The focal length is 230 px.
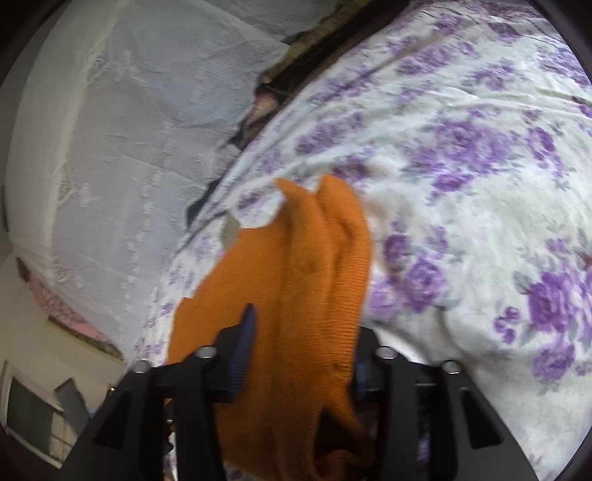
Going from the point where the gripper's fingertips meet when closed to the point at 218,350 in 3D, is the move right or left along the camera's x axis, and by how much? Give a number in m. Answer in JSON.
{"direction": "left", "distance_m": 0.032}

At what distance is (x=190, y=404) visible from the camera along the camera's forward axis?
1.99 inches

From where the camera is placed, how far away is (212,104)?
0.449 meters

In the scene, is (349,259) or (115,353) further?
(115,353)

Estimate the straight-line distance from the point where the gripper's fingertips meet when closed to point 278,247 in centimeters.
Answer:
5.5

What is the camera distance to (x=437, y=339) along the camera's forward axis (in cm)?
6.8

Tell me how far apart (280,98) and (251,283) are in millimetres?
525

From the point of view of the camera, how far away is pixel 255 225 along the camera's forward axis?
0.274m

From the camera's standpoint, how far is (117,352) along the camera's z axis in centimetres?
127.0

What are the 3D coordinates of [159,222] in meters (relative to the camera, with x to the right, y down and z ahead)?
(-0.458, -0.099, 0.656)

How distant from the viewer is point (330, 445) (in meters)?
0.070

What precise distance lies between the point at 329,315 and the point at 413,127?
0.135 meters

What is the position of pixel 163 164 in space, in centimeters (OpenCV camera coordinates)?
(-39.0, -25.5, 55.0)

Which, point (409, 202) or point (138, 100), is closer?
point (409, 202)

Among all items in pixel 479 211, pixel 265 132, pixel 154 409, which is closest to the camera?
pixel 154 409

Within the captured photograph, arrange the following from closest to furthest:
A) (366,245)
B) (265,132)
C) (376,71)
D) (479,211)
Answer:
(479,211) → (366,245) → (376,71) → (265,132)

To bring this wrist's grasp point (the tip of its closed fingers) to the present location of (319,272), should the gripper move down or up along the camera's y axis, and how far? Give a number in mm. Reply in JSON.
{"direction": "up", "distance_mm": 27}

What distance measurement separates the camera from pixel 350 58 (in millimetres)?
233

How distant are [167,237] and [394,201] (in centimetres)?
76.4

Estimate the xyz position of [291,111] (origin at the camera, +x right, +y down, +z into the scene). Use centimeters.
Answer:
(-0.9, -21.1, 29.7)

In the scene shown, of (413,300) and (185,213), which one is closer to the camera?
(413,300)

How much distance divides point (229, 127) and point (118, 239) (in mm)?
567

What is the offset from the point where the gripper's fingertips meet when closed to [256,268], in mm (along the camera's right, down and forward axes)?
(-31, -24, 40)

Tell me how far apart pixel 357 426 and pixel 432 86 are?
22.5 cm

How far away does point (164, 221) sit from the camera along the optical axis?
66.0 cm

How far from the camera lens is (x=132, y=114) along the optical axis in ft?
1.403

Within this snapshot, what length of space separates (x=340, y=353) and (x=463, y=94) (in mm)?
179
